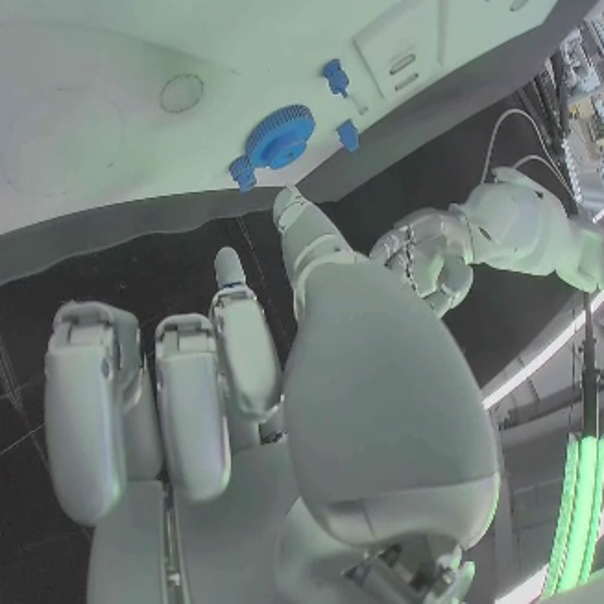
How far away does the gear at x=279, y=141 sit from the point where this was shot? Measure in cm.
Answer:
17 cm
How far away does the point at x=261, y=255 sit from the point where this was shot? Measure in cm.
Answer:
90 cm
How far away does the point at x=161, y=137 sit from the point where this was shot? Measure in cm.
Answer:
12 cm
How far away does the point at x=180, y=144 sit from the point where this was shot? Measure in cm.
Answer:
13 cm
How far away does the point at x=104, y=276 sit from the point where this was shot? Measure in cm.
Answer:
56 cm
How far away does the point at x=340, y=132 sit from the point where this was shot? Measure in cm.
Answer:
24 cm
